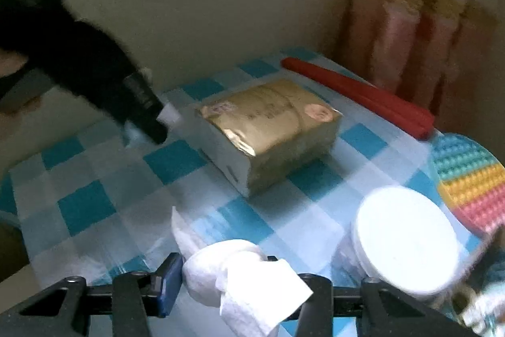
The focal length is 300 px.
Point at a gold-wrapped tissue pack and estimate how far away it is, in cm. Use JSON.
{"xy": [270, 134], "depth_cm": 27.9}
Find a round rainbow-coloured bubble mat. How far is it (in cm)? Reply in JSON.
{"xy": [479, 178], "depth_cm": 32.3}
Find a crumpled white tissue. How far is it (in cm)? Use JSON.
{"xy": [234, 278], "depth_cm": 9.4}
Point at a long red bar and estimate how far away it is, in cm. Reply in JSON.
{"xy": [359, 98], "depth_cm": 42.5}
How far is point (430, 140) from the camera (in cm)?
38.3
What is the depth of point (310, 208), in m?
0.302
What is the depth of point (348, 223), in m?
0.290
